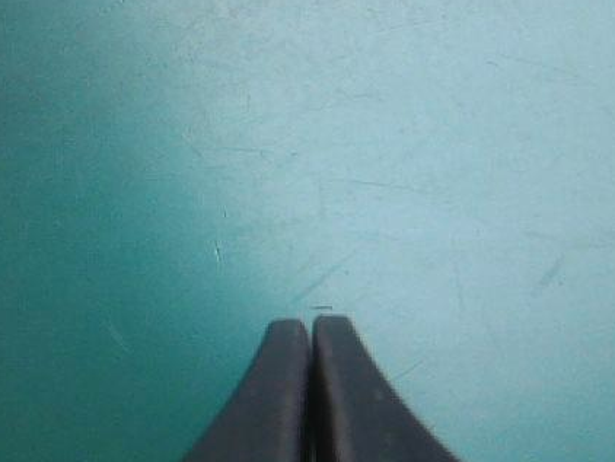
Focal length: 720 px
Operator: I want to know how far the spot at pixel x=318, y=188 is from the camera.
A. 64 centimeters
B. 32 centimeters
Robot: B
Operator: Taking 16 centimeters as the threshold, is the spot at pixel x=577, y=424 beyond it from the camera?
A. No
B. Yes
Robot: B
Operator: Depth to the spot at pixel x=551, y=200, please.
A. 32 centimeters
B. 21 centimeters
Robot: A
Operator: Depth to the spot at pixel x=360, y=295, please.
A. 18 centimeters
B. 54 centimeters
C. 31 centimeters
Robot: C
